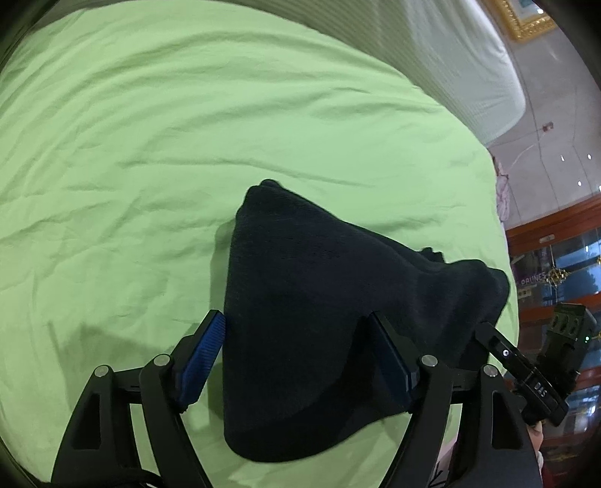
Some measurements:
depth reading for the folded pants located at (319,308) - 122 mm
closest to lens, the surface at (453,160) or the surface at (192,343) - the surface at (192,343)
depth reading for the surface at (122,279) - 121 mm
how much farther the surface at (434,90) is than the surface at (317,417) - 263 mm
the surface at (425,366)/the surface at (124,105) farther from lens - the surface at (124,105)
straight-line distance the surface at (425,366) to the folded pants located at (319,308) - 66 mm
